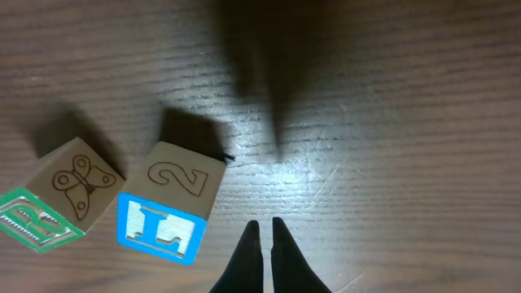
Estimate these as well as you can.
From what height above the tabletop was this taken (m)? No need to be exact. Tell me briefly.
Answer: The camera is at 0.09 metres.
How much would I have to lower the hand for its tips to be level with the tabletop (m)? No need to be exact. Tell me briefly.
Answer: I'd estimate 0.03 metres.
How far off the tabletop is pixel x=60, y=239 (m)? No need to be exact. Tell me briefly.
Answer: Its height is 0.03 metres.
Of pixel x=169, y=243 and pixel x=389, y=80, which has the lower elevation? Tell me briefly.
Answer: Pixel x=389, y=80 is lower.
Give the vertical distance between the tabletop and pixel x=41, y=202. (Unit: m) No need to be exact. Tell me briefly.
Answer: It's 0.03 metres up.
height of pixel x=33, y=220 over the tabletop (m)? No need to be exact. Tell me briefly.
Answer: It's 0.03 metres up.
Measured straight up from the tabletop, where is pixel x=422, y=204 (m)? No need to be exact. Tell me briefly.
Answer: Its height is 0.00 metres.
